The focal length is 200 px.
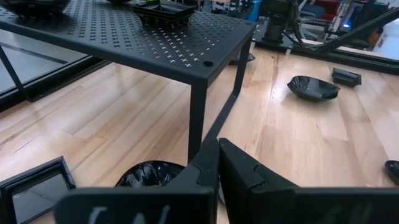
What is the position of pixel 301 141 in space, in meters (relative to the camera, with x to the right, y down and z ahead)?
(0.159, 0.042, 0.316)

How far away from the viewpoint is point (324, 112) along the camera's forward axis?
0.384m

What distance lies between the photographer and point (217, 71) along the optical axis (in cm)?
18.8

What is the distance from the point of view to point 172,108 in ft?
1.179

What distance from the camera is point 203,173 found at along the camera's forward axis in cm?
6.6

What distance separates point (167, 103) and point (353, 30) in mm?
558

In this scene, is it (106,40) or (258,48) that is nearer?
(106,40)

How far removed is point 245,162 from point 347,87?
20.50 inches

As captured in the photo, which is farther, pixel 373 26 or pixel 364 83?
pixel 373 26

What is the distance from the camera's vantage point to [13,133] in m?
0.285

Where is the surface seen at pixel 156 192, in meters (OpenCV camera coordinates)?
(-0.008, 0.013, 0.034)

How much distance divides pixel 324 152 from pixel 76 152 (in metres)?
0.352

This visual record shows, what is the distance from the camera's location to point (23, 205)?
205mm

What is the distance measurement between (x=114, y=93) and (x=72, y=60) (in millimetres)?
145

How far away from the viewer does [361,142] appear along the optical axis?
0.324 meters

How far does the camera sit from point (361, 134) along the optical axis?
13.36 inches

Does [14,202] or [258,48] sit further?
[258,48]
